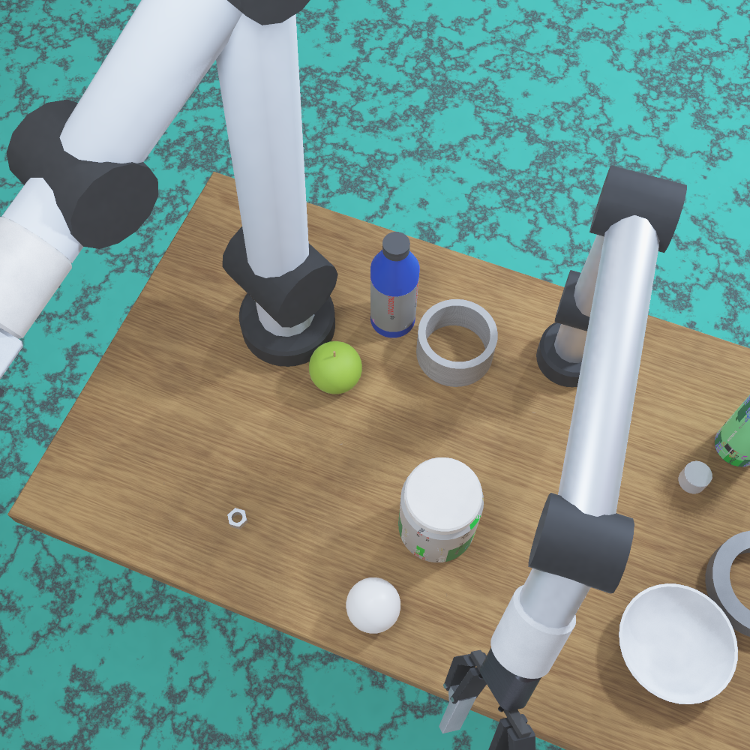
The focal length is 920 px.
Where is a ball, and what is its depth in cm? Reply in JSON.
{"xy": [373, 605], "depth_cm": 92.8}
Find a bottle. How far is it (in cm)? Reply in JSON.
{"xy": [394, 286], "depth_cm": 102.8}
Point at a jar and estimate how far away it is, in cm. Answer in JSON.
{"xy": [439, 509], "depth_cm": 91.6}
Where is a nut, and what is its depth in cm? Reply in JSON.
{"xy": [235, 513], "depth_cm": 102.1}
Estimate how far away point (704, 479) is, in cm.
102.5
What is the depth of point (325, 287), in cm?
102.2
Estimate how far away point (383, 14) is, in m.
2.680
